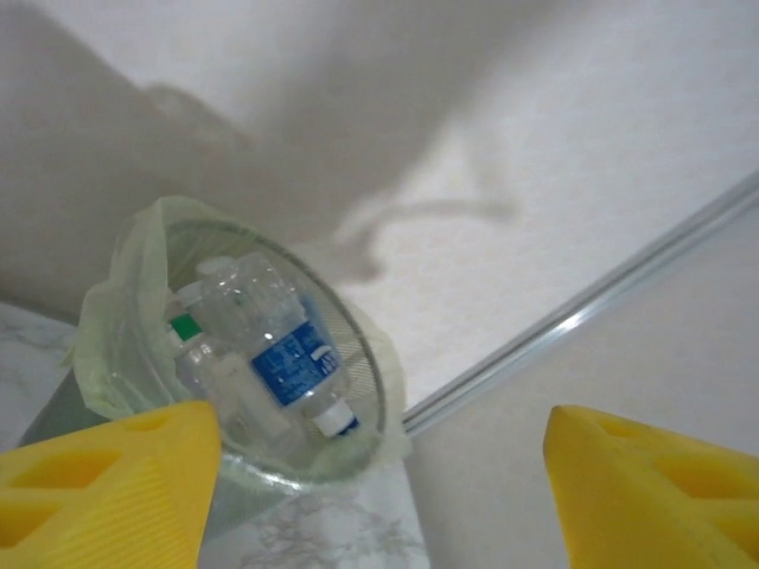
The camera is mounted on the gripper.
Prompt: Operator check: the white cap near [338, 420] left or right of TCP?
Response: left

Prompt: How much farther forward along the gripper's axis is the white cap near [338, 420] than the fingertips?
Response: 8.1 inches

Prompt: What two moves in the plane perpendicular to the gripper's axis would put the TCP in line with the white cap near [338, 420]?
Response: 1.5 inches to the left and 8.3 inches down

